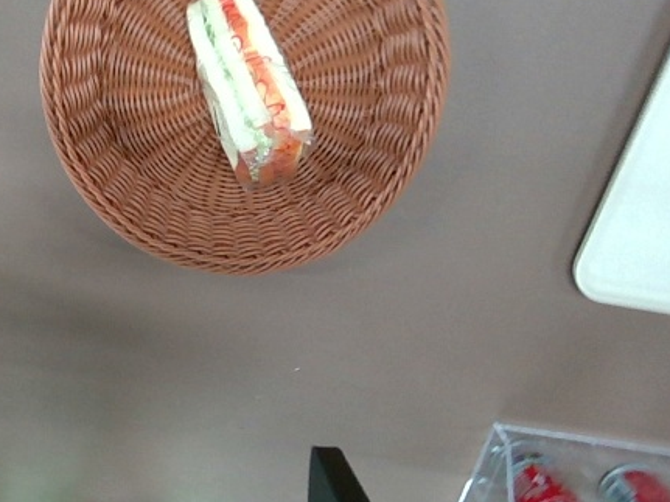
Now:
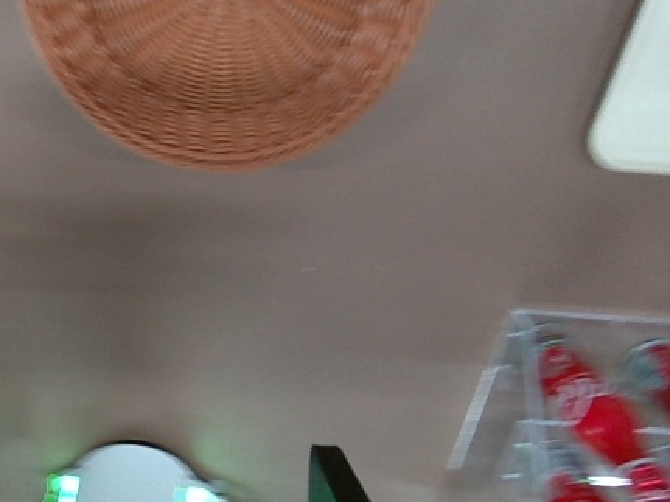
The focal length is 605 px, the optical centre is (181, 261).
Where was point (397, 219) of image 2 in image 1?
[386, 329]
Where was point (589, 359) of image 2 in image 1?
[568, 480]
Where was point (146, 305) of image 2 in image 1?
[134, 390]
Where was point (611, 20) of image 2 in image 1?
[595, 165]
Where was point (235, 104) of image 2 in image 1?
[239, 209]
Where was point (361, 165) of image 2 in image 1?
[355, 275]
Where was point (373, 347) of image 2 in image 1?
[355, 450]
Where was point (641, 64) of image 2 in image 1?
[621, 207]
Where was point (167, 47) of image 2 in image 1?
[178, 150]
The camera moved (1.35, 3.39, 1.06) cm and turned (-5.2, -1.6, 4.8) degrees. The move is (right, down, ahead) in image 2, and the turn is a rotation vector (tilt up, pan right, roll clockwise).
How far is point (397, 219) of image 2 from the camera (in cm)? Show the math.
In image 1: (386, 329)
Lens distortion: small
Corrected for the turn = (386, 329) rotated by (5.2, 1.6, -4.8) degrees = (407, 256)
Shift in y = 256 − 219 = 37 px
Pixels from centre = 256 − 261 = -5 px
Depth = (focal length × move down − pixels from centre × move ahead) ÷ shift = (605 × 3.39 − (-5) × 1.06) ÷ 37 = (2050.95 − (-5.3)) ÷ 37 = 2056.25 ÷ 37 = 55.6 cm
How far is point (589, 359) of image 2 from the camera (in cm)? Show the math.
In image 1: (568, 480)
Lens distortion: small
Corrected for the turn = (568, 480) rotated by (5.2, 1.6, -4.8) degrees = (596, 390)
Shift in y = 390 − 359 = 31 px
Pixels from centre = 390 − 261 = 129 px
Depth = (focal length × move down − pixels from centre × move ahead) ÷ shift = (605 × 3.39 − 129 × 1.06) ÷ 31 = (2050.95 − 136.74) ÷ 31 = 1914.21 ÷ 31 = 61.7 cm
